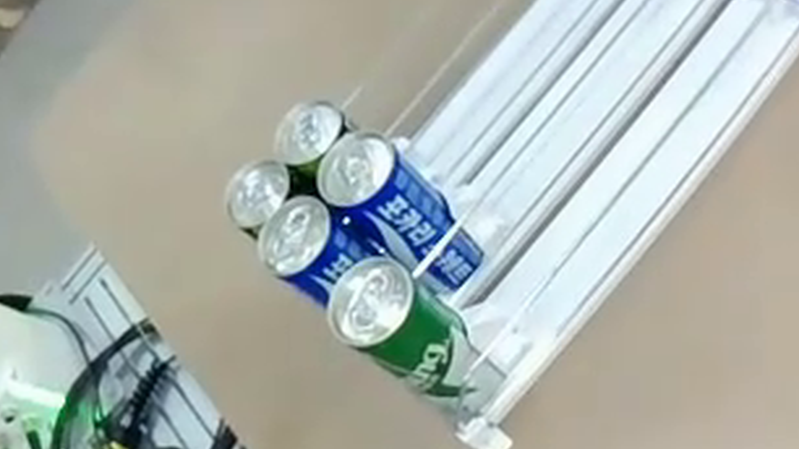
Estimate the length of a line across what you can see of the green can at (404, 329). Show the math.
Physical size ≈ 4.7 cm
Edge pixels: (382, 364), (430, 292)
Apparent size = √((430 - 382)² + (364 - 292)²) = 87 px
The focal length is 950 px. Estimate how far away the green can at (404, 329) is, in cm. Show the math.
Distance from the camera = focal length × physical size / apparent size = 950 × 4.7 / 87 = 51.3 cm
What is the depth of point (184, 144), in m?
0.897
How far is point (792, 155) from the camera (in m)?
0.549
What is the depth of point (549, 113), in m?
0.664
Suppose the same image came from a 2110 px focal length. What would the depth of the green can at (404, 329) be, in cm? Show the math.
Distance from the camera = focal length × physical size / apparent size = 2110 × 4.7 / 87 = 114.0 cm
